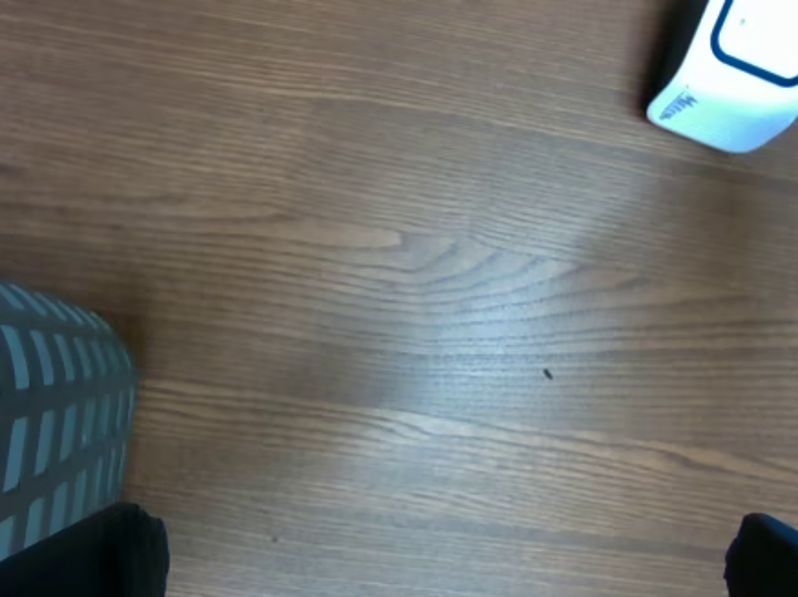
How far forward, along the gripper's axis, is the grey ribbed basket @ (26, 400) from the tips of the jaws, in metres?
approximately 0.110 m

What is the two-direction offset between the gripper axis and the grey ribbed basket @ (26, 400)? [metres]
left: 0.151 m; down: 0.045 m

